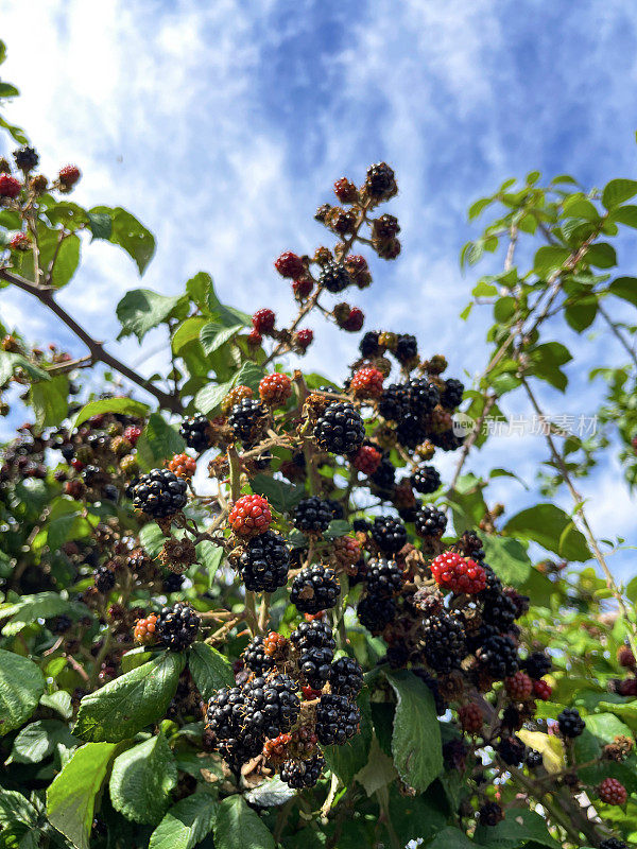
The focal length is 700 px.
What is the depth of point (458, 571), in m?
0.259
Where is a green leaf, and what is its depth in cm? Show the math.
Pixel: (415, 731)
Edge pixels: (407, 671), (423, 791)
Size in the image = √((423 − 407)² + (791 − 671)²) = 121 px
Real size ≈ 4.2 cm
Depth = focal length × real size ÷ size in the image = 700 × 4.2 ÷ 121 = 24.3 cm
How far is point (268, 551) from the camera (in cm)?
23.9
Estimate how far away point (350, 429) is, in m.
0.265
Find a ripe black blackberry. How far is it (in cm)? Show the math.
Pixel: (271, 705)
Edge pixels: (256, 735), (286, 675)
Size in the image = √((286 − 256)² + (735 − 675)²) = 67 px
Real size ≈ 2.0 cm
Depth = focal length × real size ÷ size in the image = 700 × 2.0 ÷ 67 = 20.9 cm
